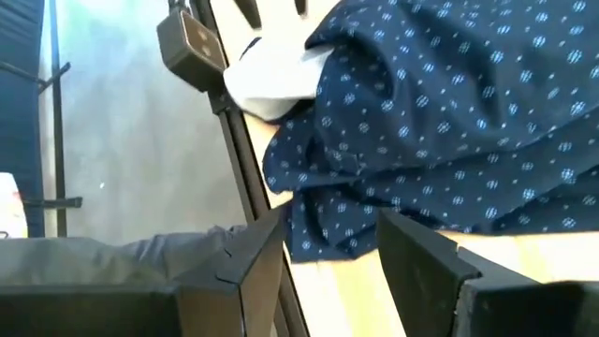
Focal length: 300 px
What is the distance between the camera and point (54, 230) in centimeters? 161.5cm
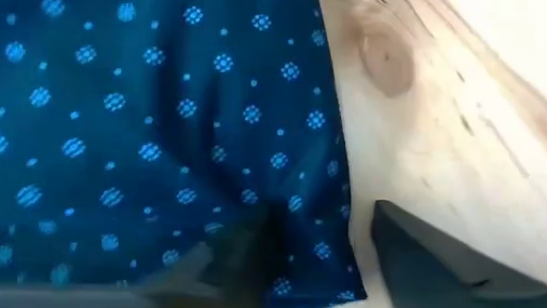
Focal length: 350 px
What is the distance between the camera and point (27, 94) in centimeters? 10.8cm
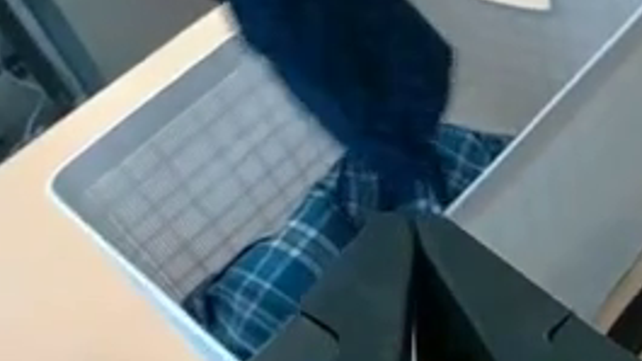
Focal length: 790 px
What is the distance between the camera and point (47, 282) in centimeters? 87.1cm
